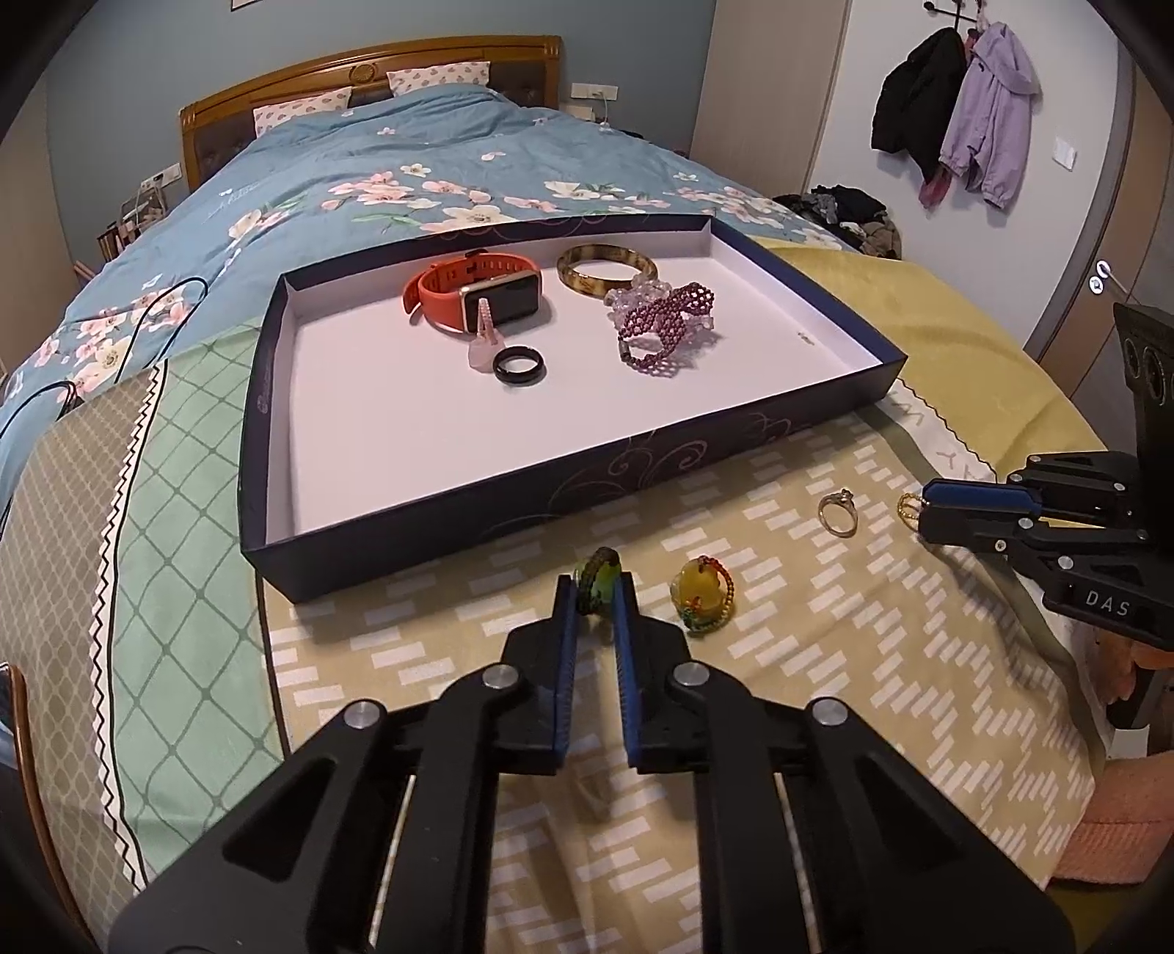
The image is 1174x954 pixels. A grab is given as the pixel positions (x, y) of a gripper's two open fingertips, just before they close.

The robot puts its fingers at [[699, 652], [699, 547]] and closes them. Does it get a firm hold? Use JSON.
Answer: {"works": true}

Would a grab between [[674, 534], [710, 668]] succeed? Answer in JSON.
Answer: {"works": true}

